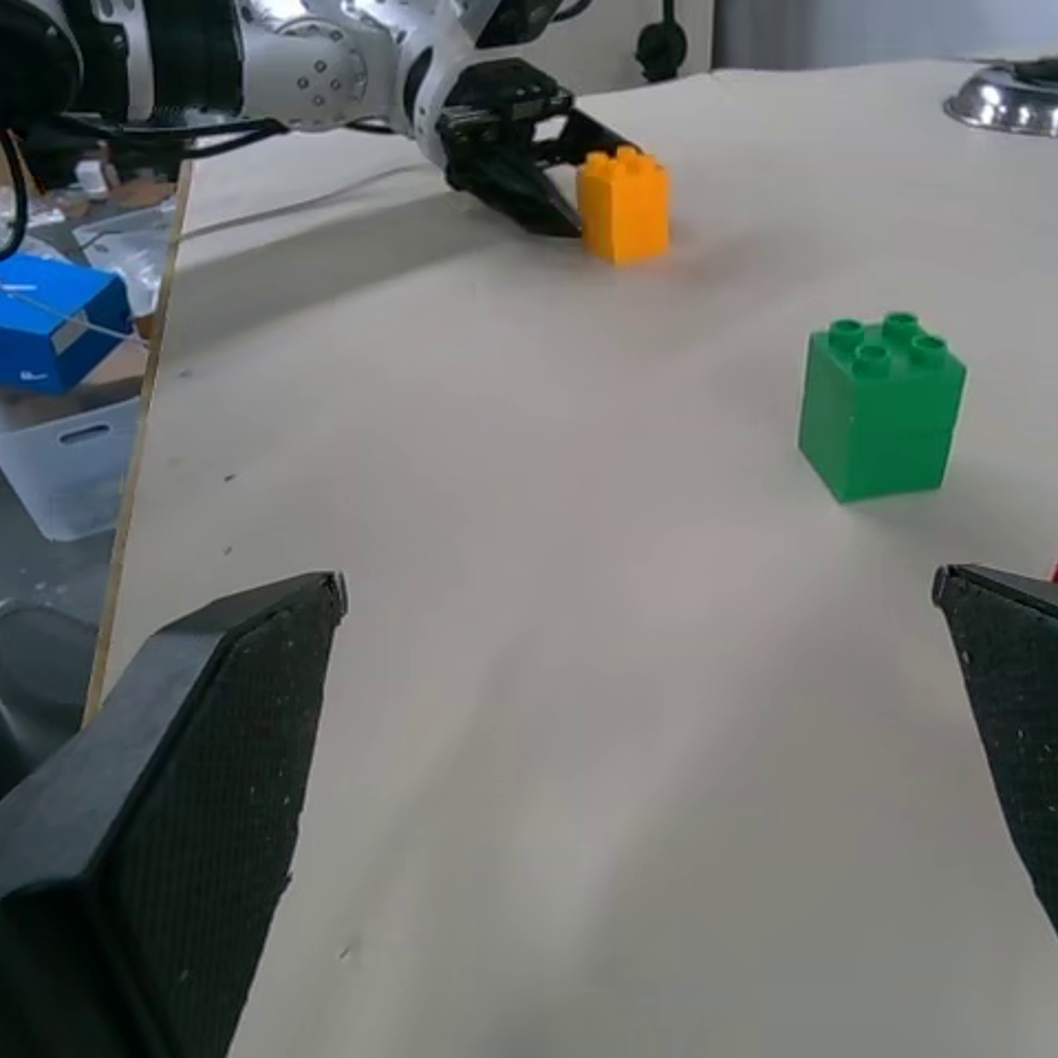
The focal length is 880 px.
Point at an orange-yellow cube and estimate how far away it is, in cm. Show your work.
Location: (624, 192)
Edge pixels: (623, 148), (623, 263)
Span in the image = 263 − 148 = 115 px
Actual span ≈ 4.9 cm
Distance from the camera = focal length × actual span / span in the image = 880 × 4.9 / 115 = 37.5 cm
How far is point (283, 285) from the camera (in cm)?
40.8
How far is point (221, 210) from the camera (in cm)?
49.8
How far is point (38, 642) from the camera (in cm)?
38.5
